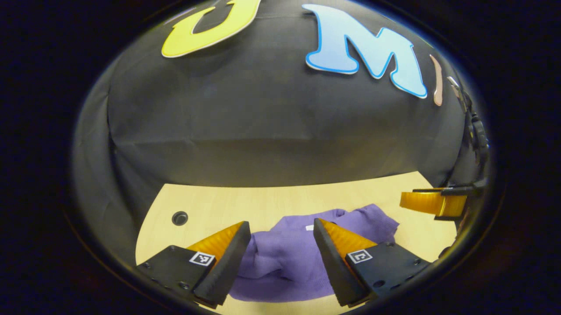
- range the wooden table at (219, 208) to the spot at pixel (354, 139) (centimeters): 44
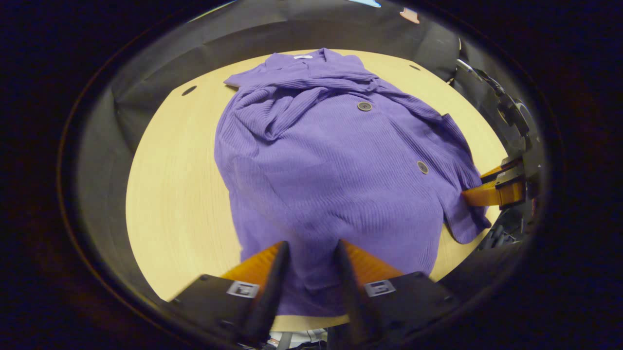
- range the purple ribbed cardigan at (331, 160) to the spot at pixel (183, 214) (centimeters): 22
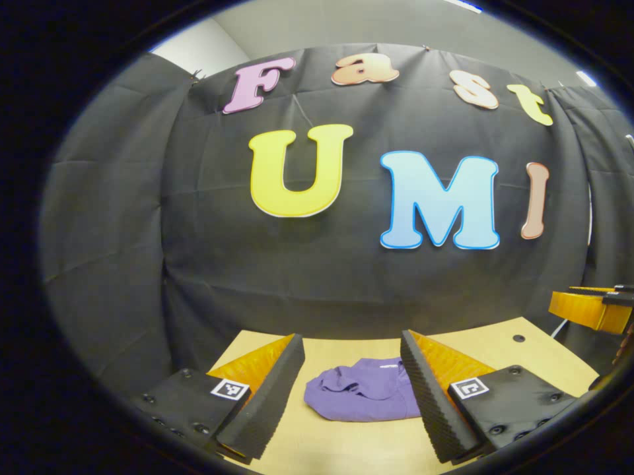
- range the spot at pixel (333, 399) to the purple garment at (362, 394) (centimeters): 7
